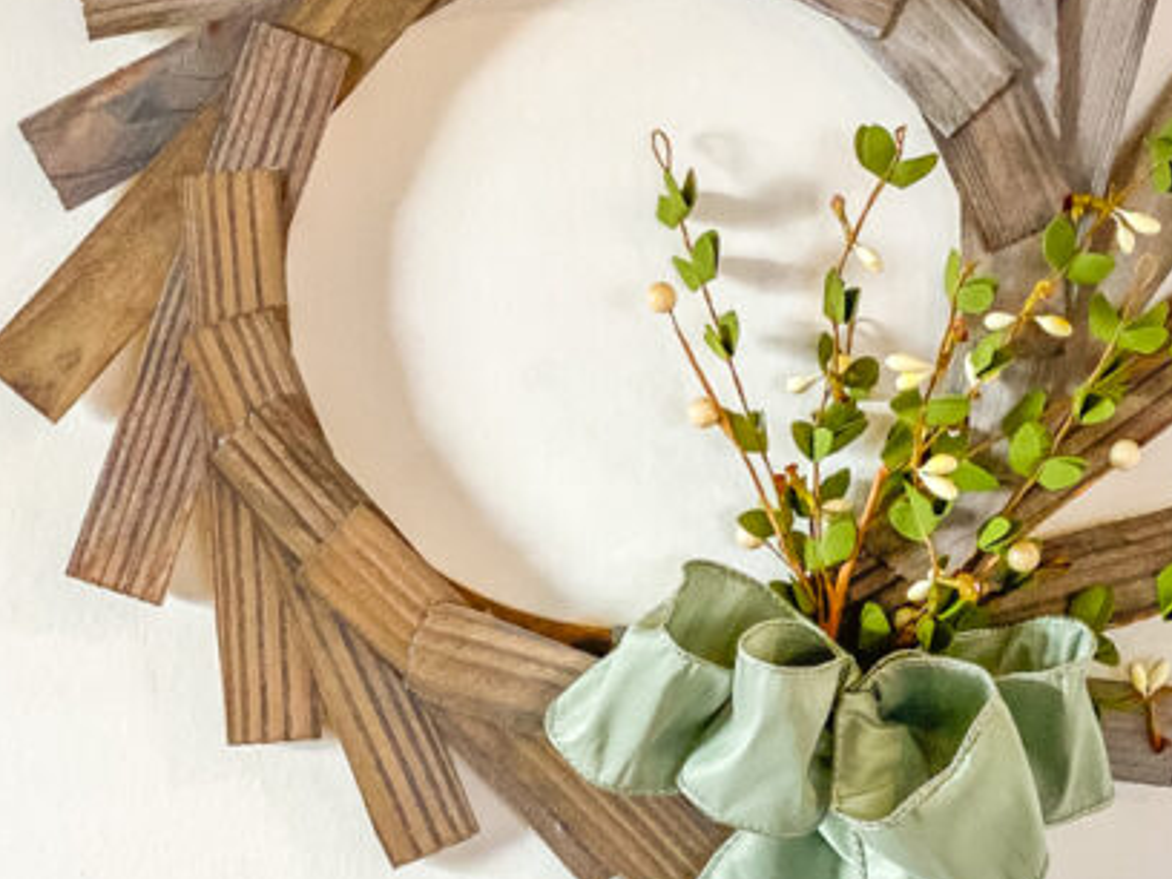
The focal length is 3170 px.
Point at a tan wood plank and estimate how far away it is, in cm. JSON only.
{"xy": [165, 386], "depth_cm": 106.3}
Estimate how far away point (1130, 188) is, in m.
1.121
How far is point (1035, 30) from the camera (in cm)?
111.6
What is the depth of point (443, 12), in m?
1.091
